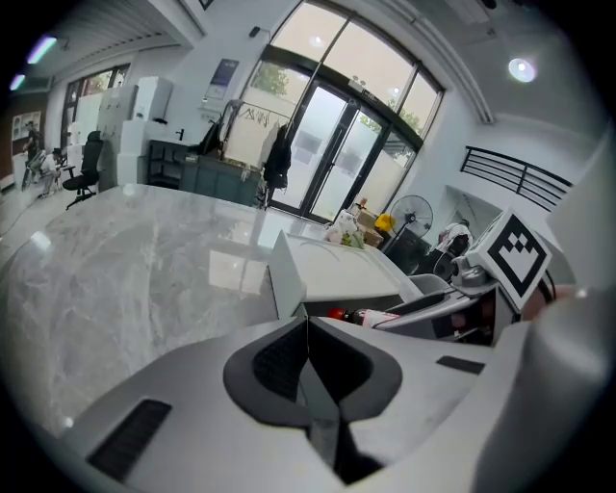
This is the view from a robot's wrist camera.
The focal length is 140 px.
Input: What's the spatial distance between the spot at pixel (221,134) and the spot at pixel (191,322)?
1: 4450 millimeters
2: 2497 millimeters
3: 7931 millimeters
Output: 2
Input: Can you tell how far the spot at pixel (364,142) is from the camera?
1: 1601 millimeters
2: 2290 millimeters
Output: 2
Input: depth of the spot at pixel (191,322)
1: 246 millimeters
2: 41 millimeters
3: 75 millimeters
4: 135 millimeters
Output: 4
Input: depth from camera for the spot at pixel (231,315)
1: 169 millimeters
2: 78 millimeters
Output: 1
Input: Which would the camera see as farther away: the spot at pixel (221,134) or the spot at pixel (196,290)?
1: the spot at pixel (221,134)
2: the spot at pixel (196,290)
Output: 1
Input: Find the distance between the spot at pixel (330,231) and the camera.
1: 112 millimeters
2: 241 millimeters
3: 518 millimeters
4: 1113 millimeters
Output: 3
